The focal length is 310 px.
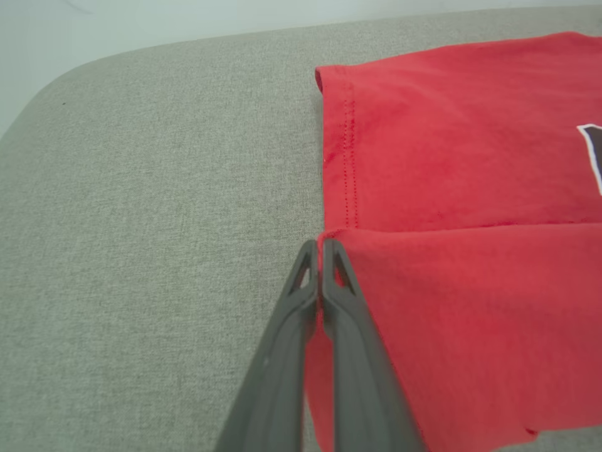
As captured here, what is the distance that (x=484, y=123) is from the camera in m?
0.169

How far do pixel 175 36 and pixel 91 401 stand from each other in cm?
41.7

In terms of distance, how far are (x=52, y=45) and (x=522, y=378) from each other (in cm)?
57.2

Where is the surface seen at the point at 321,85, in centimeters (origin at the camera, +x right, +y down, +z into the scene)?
(1.2, -8.8, 19.0)

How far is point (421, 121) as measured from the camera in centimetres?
17.1

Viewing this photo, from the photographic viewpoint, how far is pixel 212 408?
0.131m

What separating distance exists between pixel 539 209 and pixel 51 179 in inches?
11.78

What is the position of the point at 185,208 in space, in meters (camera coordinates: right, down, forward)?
(-0.067, -0.010, 0.180)

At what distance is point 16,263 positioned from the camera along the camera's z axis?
7.26 inches

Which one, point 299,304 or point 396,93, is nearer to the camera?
point 299,304

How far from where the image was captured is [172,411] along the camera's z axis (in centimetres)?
13.3

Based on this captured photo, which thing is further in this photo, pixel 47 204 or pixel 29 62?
pixel 29 62

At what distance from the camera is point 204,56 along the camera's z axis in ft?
0.904

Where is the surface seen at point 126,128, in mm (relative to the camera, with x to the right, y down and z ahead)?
(-130, -73, 230)

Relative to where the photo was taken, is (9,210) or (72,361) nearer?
(72,361)

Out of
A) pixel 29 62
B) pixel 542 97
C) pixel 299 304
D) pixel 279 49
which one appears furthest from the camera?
pixel 29 62

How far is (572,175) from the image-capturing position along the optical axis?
14.5cm

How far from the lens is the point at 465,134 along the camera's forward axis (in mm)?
167

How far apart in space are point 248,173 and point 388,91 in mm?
96

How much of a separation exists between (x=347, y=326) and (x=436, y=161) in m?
0.125

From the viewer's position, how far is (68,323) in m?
0.158

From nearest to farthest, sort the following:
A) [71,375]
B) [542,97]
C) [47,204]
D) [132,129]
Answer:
[71,375]
[542,97]
[47,204]
[132,129]

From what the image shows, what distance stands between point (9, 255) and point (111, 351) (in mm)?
107
